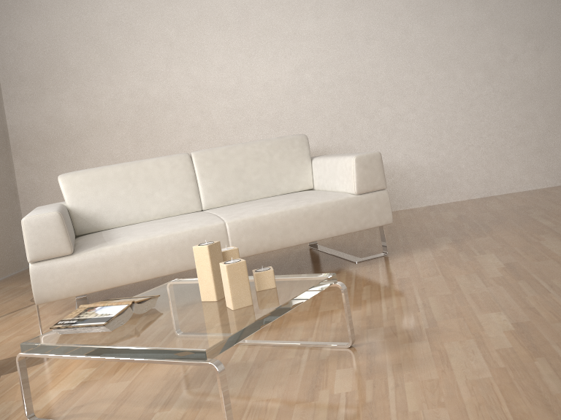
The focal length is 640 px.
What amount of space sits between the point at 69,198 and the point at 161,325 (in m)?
1.80

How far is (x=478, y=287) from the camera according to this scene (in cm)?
263

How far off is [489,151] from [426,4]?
4.19 ft

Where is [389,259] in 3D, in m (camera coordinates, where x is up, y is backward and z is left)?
(-0.26, -3.43, -0.58)

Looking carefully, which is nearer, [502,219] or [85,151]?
[502,219]

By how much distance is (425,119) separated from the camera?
16.4 feet

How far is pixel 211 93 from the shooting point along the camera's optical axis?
5.21 m

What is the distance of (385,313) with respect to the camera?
253cm

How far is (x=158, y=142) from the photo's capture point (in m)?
5.32

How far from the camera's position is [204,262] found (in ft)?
6.95

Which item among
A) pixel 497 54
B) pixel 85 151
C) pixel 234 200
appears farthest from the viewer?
pixel 85 151

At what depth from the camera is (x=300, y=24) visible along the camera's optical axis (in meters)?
5.03

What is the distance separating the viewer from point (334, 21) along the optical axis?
16.4 ft

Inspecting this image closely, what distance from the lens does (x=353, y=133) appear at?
510 centimetres

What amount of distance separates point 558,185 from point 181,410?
393 centimetres

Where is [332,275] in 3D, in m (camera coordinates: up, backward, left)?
(-0.22, -2.19, -0.18)

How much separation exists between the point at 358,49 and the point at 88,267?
2953mm

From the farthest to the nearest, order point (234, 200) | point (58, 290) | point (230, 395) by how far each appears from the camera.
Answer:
point (234, 200) → point (58, 290) → point (230, 395)

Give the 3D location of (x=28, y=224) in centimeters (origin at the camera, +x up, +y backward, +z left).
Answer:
(-6, -287, 109)

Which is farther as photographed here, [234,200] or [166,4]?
[166,4]

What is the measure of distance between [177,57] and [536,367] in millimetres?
4113

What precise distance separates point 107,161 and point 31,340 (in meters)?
3.51

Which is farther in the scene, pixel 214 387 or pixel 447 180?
pixel 447 180
